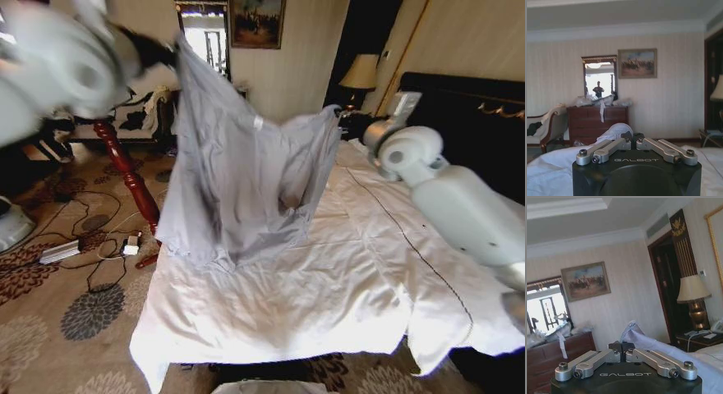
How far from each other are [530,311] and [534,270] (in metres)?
0.71

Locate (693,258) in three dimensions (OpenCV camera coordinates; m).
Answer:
(0.968, -0.531, 2.782)

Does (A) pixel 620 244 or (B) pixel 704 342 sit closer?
(B) pixel 704 342

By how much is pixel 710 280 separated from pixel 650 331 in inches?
64.96

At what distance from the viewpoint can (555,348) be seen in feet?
8.91

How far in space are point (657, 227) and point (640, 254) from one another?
25.04 inches

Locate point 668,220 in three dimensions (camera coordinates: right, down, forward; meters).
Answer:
(0.678, -1.206, 3.087)

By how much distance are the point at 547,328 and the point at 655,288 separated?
2.22 metres

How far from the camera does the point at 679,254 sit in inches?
118.55

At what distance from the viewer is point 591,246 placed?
3514mm

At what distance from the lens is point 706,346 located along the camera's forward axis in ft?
6.83

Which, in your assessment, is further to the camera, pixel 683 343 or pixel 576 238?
pixel 576 238

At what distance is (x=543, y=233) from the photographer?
278.7 cm

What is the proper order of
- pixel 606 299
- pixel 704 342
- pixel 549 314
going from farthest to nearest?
pixel 606 299
pixel 549 314
pixel 704 342

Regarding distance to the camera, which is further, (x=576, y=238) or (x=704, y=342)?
(x=576, y=238)

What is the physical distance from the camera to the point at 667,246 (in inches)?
146.58

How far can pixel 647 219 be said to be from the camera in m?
3.53

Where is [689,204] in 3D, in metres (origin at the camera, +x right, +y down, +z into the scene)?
(0.858, -1.219, 2.611)

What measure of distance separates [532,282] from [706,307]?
2776 mm

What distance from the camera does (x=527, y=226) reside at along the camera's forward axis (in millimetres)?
2411

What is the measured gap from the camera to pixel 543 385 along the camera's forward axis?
2625 millimetres

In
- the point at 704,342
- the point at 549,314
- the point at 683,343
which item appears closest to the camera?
the point at 704,342

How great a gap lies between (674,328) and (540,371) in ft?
8.45
